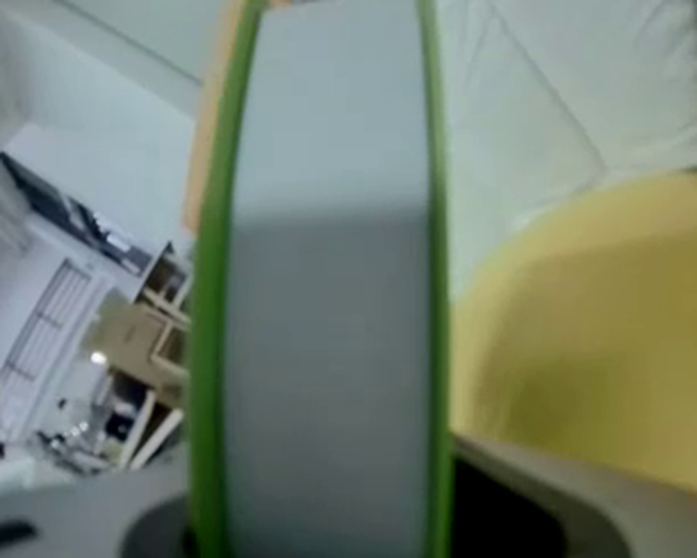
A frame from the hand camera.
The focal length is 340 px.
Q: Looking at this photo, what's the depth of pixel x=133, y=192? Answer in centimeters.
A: 254.8 centimeters.
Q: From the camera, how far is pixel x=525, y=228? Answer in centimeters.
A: 36.6 centimeters.
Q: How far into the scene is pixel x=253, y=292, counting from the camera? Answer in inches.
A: 2.7 inches.
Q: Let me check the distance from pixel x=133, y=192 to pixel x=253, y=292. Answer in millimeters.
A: 3126 millimeters.
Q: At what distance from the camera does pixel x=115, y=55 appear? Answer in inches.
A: 56.6 inches.
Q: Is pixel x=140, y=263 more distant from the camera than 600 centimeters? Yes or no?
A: No.
